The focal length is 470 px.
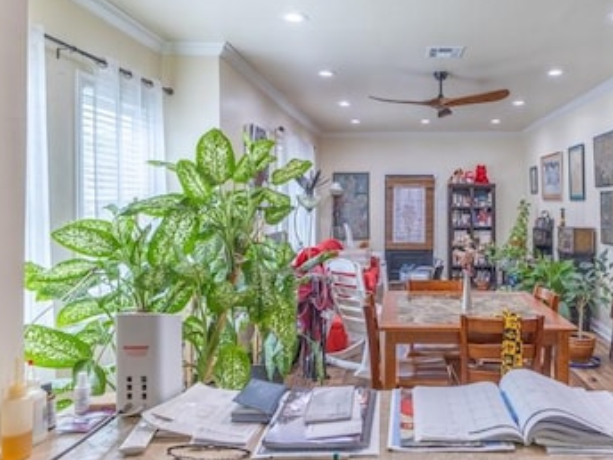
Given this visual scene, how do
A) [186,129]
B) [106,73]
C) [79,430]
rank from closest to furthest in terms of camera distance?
[79,430]
[106,73]
[186,129]

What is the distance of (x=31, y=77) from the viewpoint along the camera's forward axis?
7.63ft

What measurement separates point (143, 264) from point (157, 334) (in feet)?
1.07

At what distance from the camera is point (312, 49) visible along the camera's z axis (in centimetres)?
342

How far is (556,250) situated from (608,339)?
4.75 feet

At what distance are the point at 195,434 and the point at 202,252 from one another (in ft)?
2.35

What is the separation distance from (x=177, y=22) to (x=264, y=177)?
4.53 feet

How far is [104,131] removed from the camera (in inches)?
114

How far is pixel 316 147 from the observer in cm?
742

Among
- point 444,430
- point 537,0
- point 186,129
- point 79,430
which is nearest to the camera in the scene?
point 444,430

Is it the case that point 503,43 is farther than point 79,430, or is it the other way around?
point 503,43

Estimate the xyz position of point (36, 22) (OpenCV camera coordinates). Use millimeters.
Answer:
(-1203, -968, 2424)

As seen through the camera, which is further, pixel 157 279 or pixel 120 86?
pixel 120 86

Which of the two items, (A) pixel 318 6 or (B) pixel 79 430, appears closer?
(B) pixel 79 430

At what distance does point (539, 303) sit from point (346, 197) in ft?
16.4

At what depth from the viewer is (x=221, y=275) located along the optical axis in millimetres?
1654

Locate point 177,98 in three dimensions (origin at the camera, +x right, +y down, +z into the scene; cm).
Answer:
(-86, -93, 352)

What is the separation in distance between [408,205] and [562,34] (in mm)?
4740

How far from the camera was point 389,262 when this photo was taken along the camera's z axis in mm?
7564

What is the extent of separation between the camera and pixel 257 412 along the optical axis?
3.66 ft

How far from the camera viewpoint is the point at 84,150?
9.07 ft

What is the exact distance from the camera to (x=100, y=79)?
2858mm

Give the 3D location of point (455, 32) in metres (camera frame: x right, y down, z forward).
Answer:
(0.98, -1.30, 2.91)
